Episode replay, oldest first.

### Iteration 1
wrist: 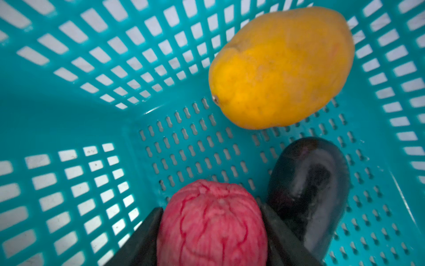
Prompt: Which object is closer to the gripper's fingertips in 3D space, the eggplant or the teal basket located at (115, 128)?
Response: the eggplant


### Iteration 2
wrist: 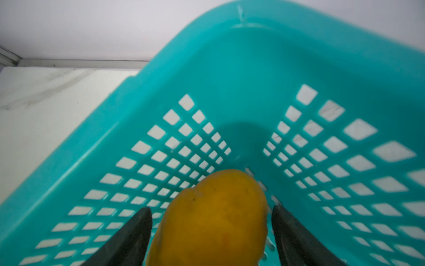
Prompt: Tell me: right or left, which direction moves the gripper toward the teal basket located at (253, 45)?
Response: right

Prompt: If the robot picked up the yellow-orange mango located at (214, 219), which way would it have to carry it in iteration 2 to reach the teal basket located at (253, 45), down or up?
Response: up

